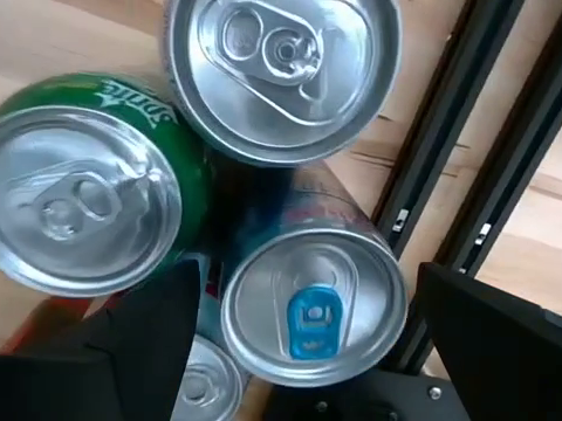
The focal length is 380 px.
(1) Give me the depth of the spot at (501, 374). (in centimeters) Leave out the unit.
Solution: 7.2
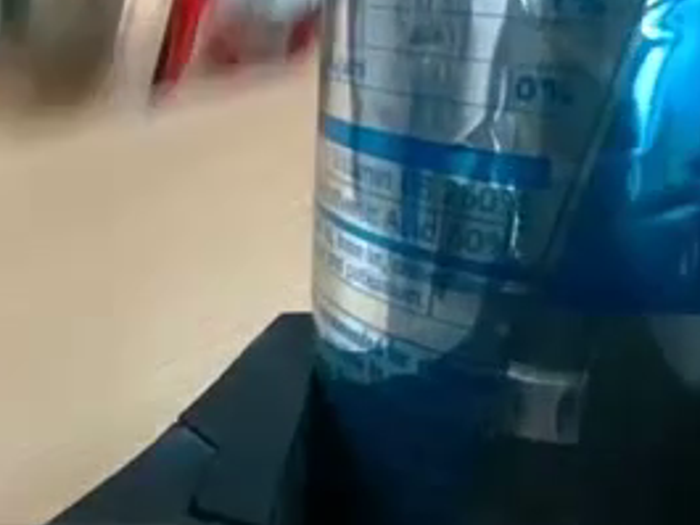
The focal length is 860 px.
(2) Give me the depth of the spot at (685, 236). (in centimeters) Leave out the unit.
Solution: 7.2
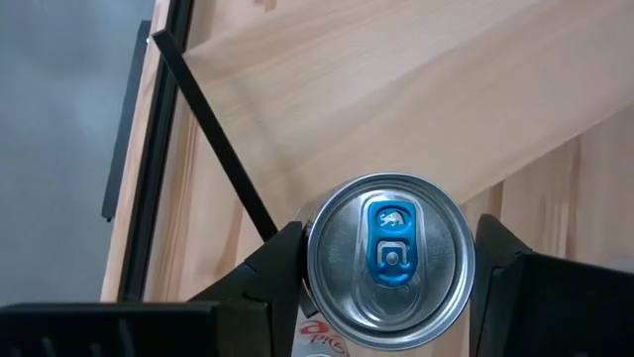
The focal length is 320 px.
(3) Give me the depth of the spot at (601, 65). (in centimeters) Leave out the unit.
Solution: 25.4
